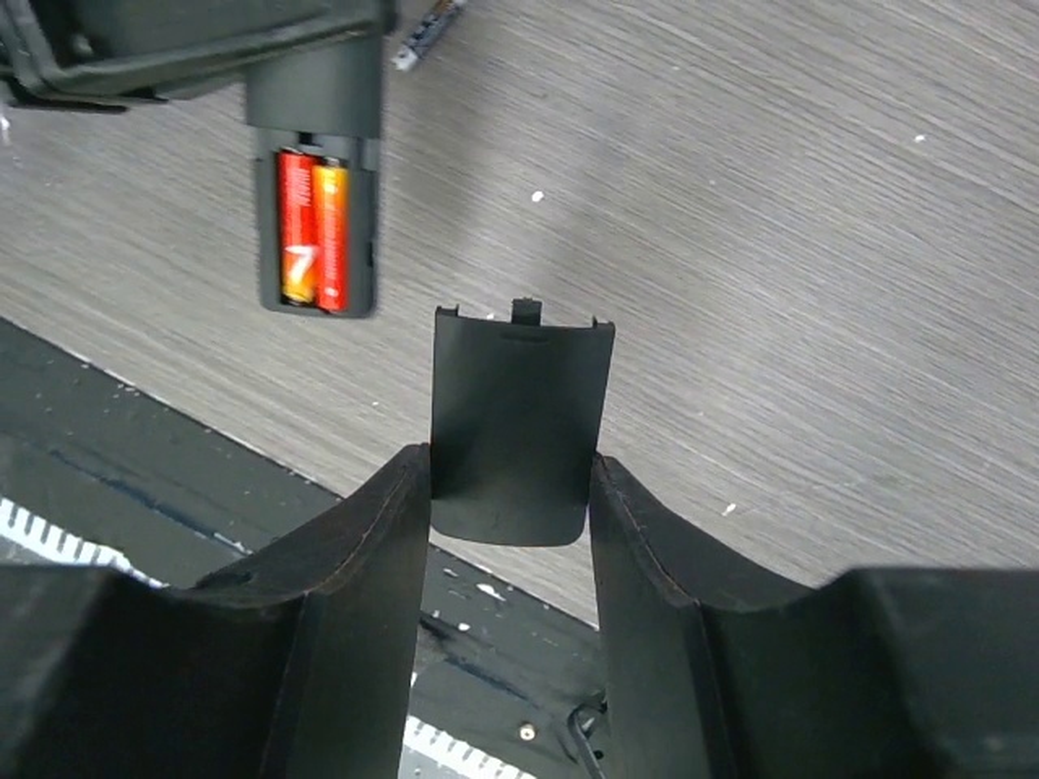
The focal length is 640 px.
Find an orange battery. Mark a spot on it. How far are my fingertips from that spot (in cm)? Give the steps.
Where the fingertips would meet: at (510, 465), depth ≈ 14.9 cm
Orange battery: at (294, 166), depth ≈ 18.2 cm
Forward = object depth - fingertip depth = 18.2 - 14.9 = 3.3 cm
Right of the fingertips ≈ -6.3 cm
Down from the fingertips ≈ -8.2 cm
Straight-line distance = √(forward² + right² + down²) = √(3.3² + (-6.3)² + (-8.2)²) = 10.9 cm
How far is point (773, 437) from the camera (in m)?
0.317
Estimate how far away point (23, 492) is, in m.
0.368
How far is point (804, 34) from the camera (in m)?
0.275
